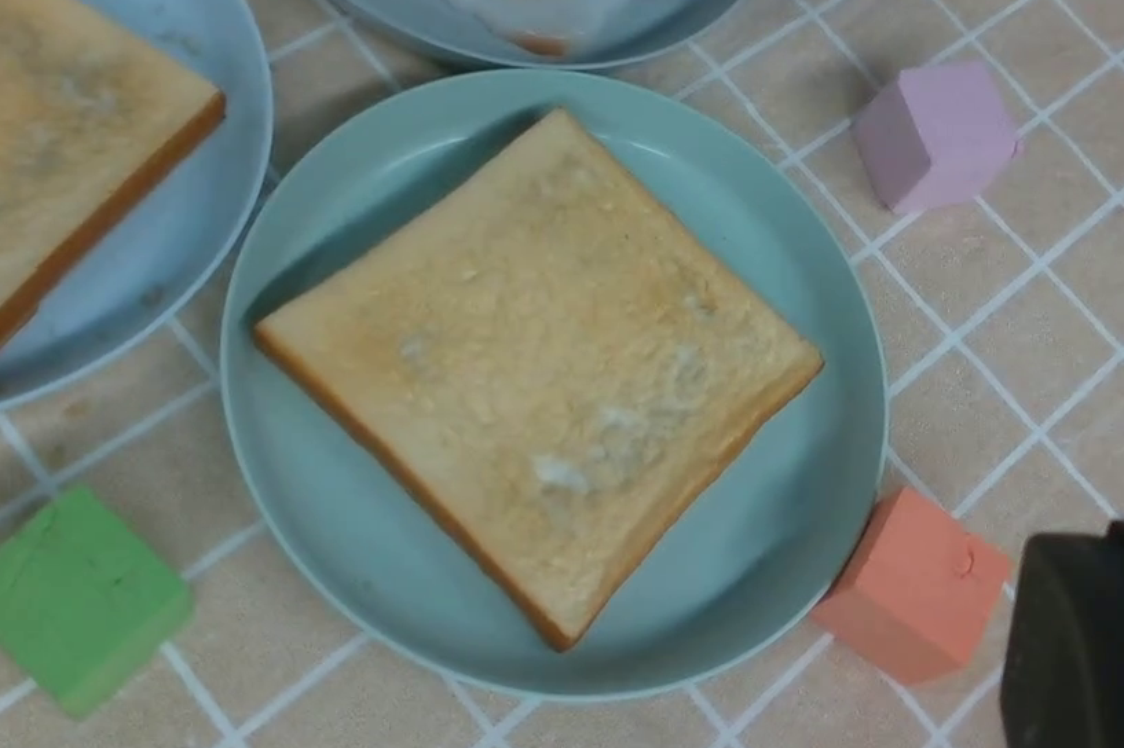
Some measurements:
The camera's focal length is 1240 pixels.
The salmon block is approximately 1.5 inches in width.
